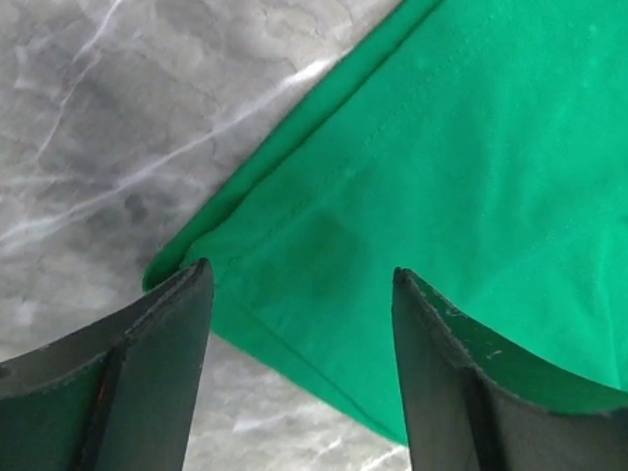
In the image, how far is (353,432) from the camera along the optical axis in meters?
0.246

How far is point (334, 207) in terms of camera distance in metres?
0.169

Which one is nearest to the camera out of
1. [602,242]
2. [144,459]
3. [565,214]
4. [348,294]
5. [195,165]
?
[144,459]

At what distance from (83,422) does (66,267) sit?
79 mm

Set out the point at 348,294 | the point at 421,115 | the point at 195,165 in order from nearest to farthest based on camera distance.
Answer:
the point at 195,165 < the point at 421,115 < the point at 348,294

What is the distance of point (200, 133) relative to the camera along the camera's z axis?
138 millimetres

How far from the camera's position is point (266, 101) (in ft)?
0.460

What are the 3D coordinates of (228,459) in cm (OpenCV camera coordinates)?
(-3.3, 8.7, 21.8)

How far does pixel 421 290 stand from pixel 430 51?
71 mm

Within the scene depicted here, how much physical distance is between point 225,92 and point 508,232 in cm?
12.9

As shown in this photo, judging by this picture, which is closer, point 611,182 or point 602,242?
point 611,182

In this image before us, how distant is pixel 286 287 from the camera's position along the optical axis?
0.583 feet

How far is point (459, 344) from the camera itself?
3.59 inches

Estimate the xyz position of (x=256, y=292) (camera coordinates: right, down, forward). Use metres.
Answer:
(-0.018, 0.018, 0.174)

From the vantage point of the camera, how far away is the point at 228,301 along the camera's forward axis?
17.1 cm

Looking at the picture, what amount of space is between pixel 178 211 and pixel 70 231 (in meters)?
0.027

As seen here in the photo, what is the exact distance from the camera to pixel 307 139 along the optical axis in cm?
15.1

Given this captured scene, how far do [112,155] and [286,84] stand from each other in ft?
0.153

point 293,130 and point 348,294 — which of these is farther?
point 348,294

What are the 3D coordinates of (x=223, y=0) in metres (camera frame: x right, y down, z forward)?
(-0.021, -0.053, 0.122)

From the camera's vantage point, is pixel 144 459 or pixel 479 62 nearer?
pixel 144 459

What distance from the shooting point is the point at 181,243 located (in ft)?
0.503
